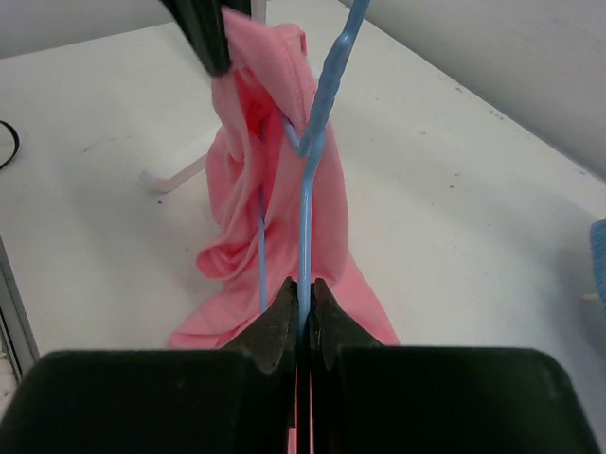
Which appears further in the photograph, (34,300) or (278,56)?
(34,300)

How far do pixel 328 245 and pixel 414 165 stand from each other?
31.5 cm

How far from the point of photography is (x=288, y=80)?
5.49 inches

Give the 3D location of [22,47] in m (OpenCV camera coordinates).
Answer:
(-0.490, -0.323, 0.665)

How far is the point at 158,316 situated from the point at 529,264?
41.1 centimetres

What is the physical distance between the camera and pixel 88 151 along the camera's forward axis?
47.6 centimetres

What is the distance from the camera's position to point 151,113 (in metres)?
0.529

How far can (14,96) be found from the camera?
0.526 meters

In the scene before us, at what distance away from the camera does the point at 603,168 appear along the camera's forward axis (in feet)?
1.845

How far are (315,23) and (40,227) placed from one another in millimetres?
602

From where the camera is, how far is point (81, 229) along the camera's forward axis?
408 mm

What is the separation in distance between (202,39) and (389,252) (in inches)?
13.14

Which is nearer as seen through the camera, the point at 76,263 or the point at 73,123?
the point at 76,263

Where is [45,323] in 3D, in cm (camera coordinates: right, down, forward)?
(-23.4, 8.7, 34.5)

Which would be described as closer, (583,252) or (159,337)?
(159,337)

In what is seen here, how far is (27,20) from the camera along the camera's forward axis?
2.121 feet

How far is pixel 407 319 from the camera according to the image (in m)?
0.376

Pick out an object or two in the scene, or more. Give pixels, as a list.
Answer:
- hanger [307,199]
